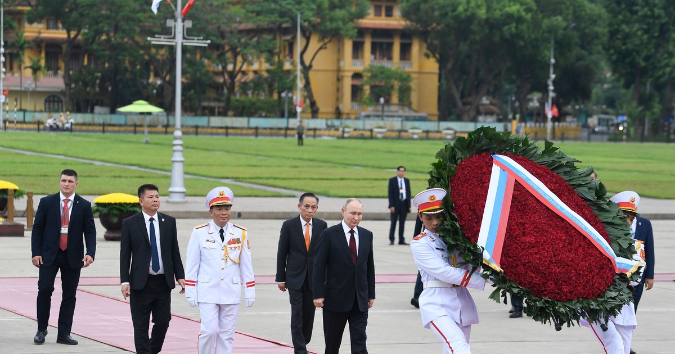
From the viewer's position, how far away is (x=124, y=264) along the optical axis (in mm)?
8953

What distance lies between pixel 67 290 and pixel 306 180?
2626cm

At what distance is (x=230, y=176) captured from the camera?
37.0 m

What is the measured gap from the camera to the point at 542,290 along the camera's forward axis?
23.7 ft

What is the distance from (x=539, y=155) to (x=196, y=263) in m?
3.09

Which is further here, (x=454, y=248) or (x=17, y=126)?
(x=17, y=126)

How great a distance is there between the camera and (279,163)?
4478 cm

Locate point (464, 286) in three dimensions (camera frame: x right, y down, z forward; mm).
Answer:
(993, 861, 7820)

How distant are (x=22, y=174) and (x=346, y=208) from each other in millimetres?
27299

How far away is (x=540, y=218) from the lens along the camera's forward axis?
7.42 meters

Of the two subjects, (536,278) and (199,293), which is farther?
(199,293)

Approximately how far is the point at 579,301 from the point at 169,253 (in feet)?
12.3

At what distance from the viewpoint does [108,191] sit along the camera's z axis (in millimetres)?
29172

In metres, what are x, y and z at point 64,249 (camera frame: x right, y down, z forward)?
(-2.81, 0.75, 10.31)

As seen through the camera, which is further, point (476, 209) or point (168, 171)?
point (168, 171)

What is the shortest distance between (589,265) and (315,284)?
100 inches

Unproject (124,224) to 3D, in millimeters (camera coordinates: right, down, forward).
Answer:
(-1939, 432, 9070)

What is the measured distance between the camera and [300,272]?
9.91m

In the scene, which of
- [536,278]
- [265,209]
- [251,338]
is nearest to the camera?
[536,278]

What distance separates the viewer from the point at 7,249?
17797mm

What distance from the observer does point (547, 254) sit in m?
7.21

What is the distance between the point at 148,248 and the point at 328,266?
1642mm

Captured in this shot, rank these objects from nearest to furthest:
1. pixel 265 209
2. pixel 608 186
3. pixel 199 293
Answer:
pixel 199 293 → pixel 265 209 → pixel 608 186
